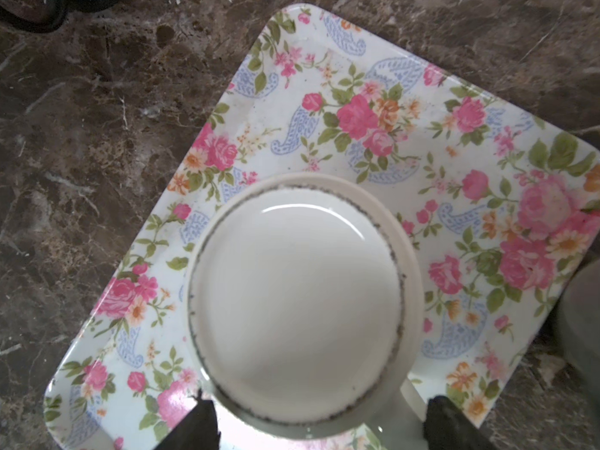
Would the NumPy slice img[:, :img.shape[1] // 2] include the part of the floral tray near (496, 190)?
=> No.
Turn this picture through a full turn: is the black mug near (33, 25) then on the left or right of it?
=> Left.
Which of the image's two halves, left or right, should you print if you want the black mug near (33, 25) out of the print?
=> Right.
